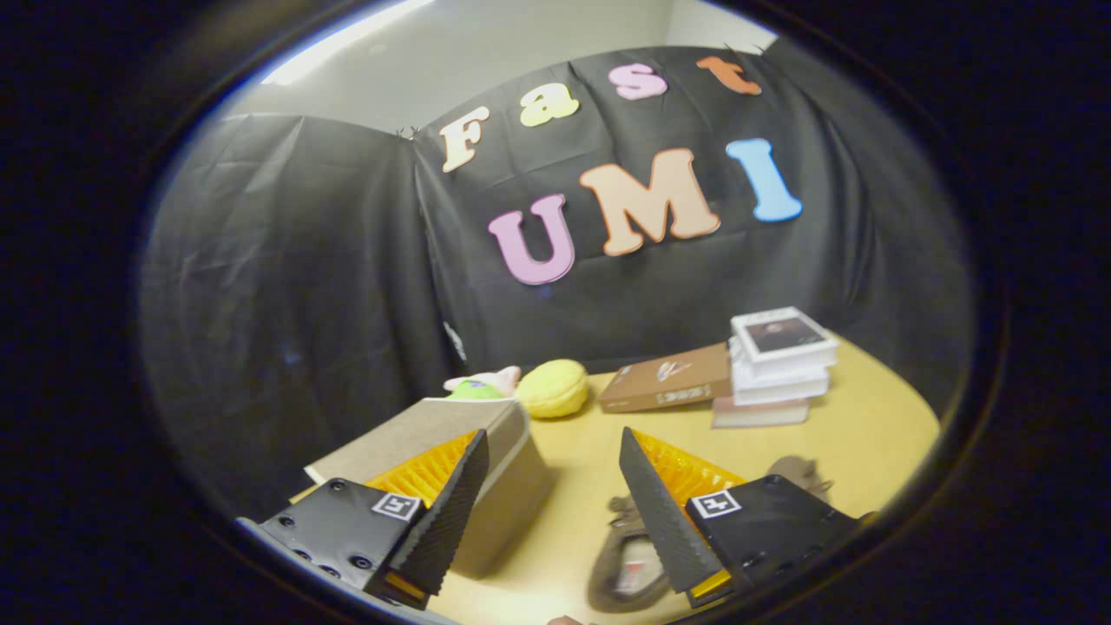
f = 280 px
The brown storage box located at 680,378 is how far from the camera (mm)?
It's roughly 491 mm from the lens.
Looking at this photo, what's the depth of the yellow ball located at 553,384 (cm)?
Estimated at 56.5 cm.
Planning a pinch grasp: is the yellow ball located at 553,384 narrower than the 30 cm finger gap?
yes
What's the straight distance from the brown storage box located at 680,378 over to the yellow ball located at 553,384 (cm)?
I'd say 25.2 cm.
